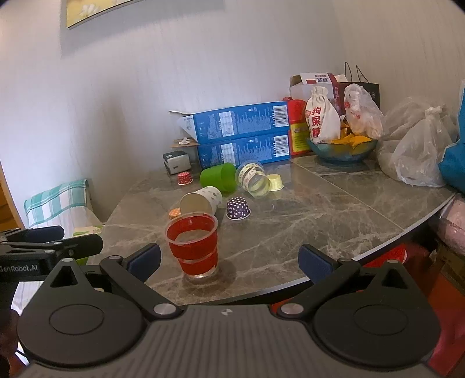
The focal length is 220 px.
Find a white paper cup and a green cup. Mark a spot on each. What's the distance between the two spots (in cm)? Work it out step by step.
White paper cup: pixel (200, 201), depth ≈ 39.6 cm
Green cup: pixel (219, 177), depth ≈ 51.8 cm
Gap across the image ≈ 5.9 cm
Depth gap = 51.8 − 39.6 = 12.2 cm
Total distance = √(gap across the image² + depth gap²) = √(5.9² + 12.2²) = 13.6 cm
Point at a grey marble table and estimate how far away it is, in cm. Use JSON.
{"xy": [334, 209], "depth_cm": 38.5}
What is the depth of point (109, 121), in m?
0.81
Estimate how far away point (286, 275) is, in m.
0.27
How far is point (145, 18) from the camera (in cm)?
65.9
